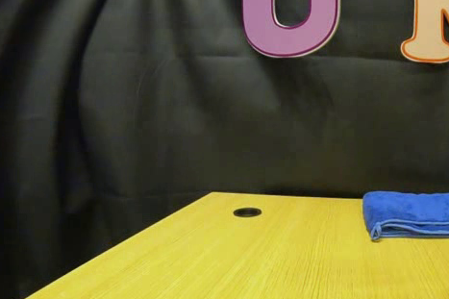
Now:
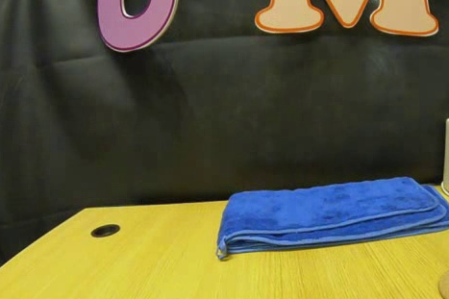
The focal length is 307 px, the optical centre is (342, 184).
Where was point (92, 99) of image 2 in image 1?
[237, 95]
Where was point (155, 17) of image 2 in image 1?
[313, 33]
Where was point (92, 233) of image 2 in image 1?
[234, 212]
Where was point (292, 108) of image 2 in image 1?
[424, 125]
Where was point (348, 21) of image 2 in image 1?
out of view
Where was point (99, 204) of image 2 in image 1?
[227, 190]
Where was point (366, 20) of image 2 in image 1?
out of view
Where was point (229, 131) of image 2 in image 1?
[368, 139]
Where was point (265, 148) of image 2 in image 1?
[397, 157]
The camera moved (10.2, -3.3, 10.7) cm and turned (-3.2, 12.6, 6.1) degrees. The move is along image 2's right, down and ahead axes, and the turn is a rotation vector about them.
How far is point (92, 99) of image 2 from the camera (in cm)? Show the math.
Same point in image 1: (237, 95)
Lens distortion: too large to triangulate
Depth by eye ≈ 42.1 cm
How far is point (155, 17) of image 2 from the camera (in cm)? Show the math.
Same point in image 1: (313, 33)
Lens distortion: too large to triangulate
Depth by eye ≈ 38.9 cm
